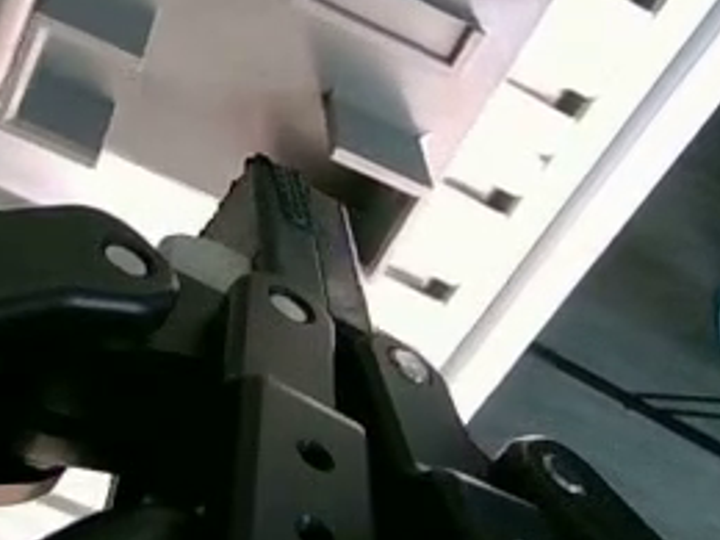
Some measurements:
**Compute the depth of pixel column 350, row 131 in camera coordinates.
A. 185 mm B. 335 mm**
B

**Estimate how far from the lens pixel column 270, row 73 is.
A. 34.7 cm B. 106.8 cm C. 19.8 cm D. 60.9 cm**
A

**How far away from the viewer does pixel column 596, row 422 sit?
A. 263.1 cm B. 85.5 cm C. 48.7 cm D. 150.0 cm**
D

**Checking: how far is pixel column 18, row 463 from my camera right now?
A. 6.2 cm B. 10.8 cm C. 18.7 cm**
B

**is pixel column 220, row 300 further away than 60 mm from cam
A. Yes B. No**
A

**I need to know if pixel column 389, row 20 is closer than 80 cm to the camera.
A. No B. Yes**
B

